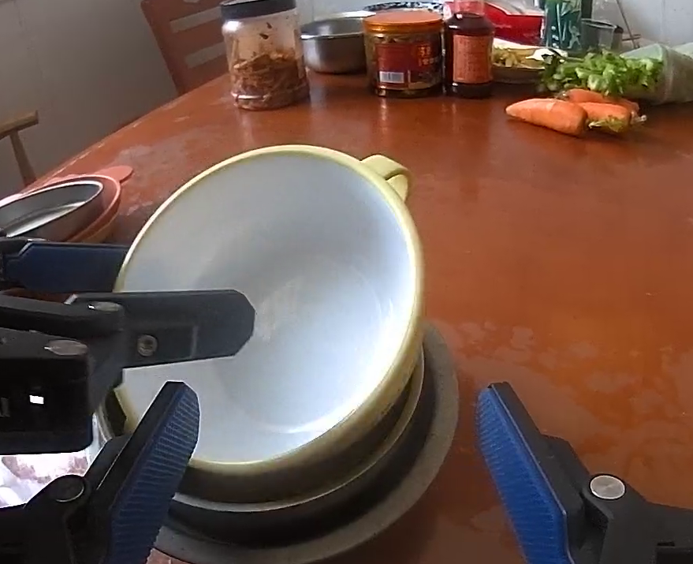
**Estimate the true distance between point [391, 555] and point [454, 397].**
7 cm

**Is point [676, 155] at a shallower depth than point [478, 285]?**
No

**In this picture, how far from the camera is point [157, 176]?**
44 cm

